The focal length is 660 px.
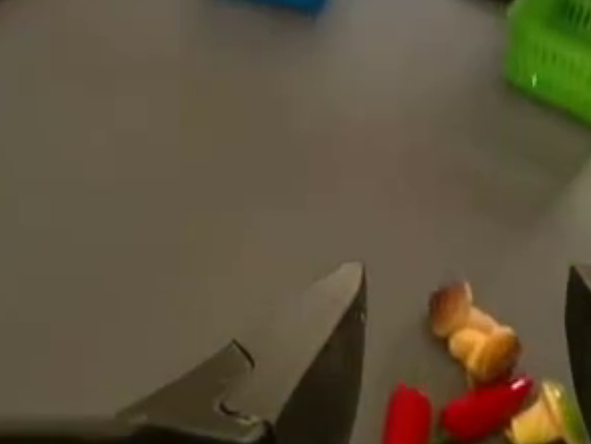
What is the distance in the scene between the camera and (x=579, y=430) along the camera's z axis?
266 millimetres

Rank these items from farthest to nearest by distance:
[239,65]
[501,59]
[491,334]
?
1. [501,59]
2. [239,65]
3. [491,334]

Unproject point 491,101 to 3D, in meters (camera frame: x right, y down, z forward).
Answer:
(0.138, -0.084, 0.441)

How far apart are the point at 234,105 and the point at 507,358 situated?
0.22 m

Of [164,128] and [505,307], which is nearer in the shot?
[505,307]

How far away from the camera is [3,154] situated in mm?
351

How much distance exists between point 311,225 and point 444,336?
9.1 cm

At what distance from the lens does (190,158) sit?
365 mm

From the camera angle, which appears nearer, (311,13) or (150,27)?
(150,27)

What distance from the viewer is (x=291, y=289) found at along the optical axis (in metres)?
0.31

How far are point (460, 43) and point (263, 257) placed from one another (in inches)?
10.56

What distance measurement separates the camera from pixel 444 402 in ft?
0.93

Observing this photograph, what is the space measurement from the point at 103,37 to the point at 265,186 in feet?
0.52

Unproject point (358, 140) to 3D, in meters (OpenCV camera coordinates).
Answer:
(0.039, -0.050, 0.395)

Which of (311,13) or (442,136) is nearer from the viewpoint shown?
(442,136)

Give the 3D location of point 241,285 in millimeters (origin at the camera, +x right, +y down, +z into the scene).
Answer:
(-23, 29, 313)

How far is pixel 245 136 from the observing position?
0.38 metres

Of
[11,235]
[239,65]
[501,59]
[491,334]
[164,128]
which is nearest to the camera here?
[491,334]

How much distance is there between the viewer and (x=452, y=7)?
1.738 feet

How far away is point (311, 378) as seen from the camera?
0.07m

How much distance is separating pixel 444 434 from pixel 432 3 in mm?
378

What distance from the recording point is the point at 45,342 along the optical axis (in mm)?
284
